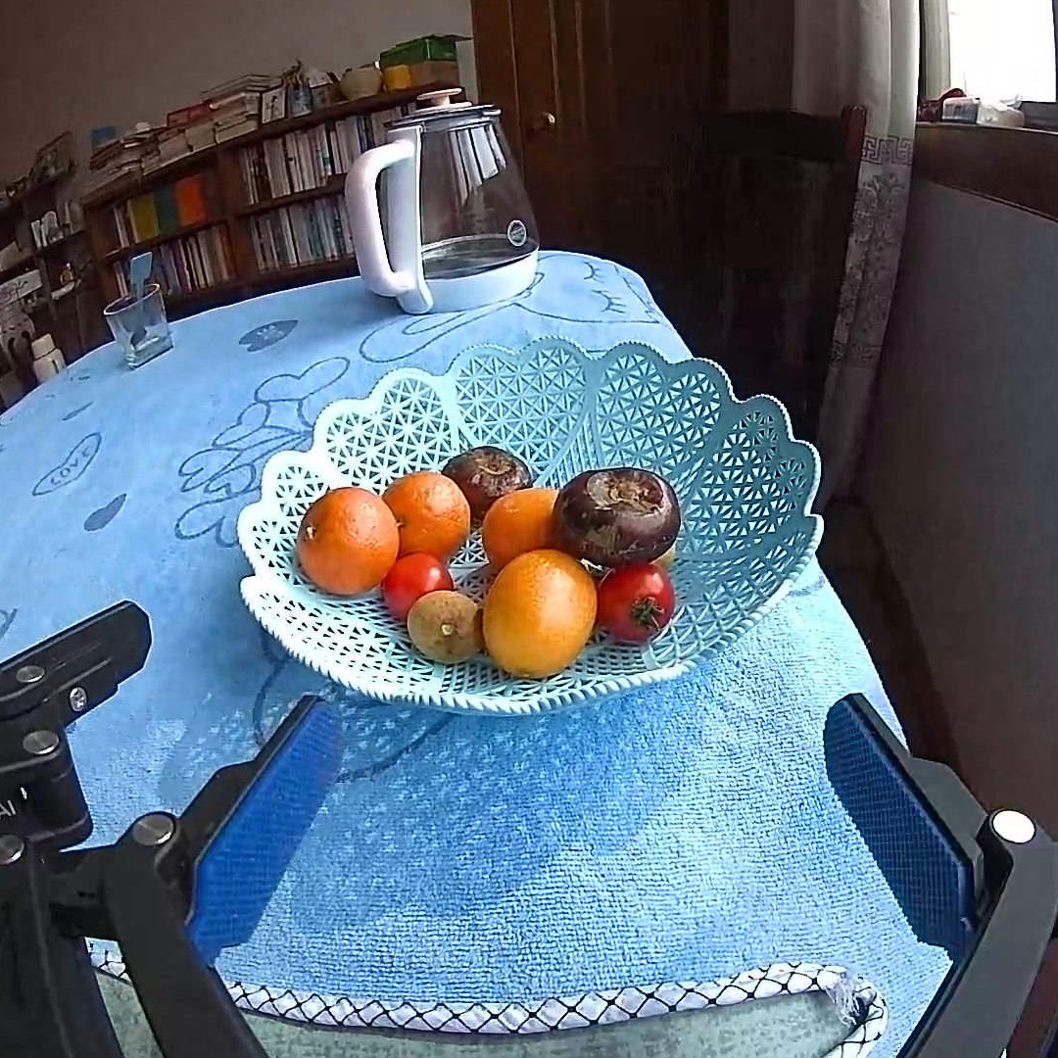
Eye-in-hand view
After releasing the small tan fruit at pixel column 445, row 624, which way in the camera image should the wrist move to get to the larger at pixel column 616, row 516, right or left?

right

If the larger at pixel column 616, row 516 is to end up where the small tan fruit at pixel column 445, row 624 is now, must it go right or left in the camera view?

left

